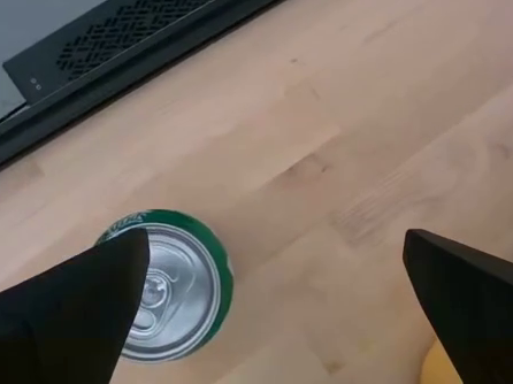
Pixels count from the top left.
[INFO] fingertips to the can: 2.3 inches
